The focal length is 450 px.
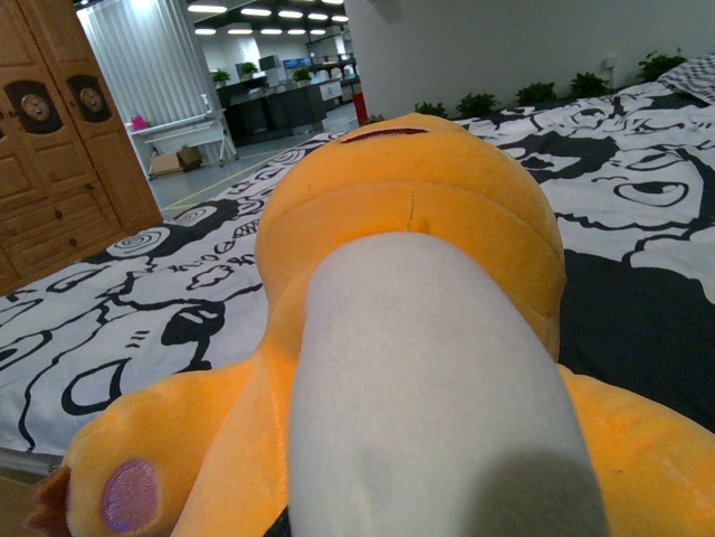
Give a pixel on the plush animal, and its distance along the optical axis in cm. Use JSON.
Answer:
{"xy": [425, 335], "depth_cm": 10.1}

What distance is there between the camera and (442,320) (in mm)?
105

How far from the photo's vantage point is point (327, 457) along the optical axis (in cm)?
8.7

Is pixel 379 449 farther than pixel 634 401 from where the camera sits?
No

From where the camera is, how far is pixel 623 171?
0.613 metres

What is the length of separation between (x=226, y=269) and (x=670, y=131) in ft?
2.486

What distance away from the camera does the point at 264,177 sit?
3.850ft

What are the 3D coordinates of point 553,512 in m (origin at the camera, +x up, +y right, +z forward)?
(-0.042, 0.034, 0.077)

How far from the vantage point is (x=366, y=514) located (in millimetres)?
76

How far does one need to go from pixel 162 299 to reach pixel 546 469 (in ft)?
1.847

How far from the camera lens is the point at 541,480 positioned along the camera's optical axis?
0.080 metres

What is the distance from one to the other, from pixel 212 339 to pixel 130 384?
0.267ft

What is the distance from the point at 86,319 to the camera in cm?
56.1

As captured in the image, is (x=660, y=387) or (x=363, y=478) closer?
(x=363, y=478)

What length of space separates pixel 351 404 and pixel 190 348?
0.377m

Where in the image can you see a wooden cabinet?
(57, 157)

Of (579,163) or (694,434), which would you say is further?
(579,163)

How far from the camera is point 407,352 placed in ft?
0.320

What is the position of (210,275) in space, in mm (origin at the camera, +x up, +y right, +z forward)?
(-3, -201, 606)
